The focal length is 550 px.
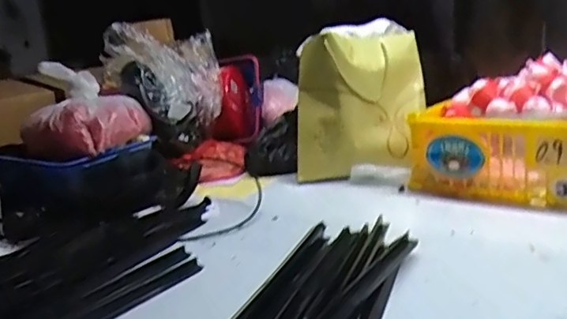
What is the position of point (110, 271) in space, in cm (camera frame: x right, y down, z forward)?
(-24.0, 15.5, 76.6)

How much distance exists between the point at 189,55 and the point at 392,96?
59.1 cm

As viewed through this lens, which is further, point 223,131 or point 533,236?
point 223,131

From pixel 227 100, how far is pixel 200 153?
170 millimetres

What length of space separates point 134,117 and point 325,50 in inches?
16.71

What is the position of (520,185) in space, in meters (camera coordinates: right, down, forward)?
(0.409, 0.044, 0.952)

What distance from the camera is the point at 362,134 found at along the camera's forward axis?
1157mm

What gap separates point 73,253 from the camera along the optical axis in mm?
779

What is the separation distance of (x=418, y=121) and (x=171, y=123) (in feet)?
1.764

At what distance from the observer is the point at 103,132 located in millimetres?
1084

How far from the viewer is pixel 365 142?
45.38 inches

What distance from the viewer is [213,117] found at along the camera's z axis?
135.1 centimetres

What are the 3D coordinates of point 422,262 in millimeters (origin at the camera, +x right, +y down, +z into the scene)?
(188, 140, 750)

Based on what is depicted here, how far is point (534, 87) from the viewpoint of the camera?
1.045 meters

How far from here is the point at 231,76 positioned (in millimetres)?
1435

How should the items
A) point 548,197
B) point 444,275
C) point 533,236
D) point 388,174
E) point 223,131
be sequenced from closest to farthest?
1. point 444,275
2. point 533,236
3. point 548,197
4. point 388,174
5. point 223,131

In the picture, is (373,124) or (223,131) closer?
(373,124)

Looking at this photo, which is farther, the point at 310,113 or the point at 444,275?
the point at 310,113

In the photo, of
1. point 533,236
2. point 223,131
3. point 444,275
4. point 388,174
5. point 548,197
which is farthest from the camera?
point 223,131

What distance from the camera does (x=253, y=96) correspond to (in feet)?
4.955

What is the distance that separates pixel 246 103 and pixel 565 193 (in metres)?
0.838

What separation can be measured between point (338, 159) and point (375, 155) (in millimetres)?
78

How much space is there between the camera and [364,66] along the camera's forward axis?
3.827ft
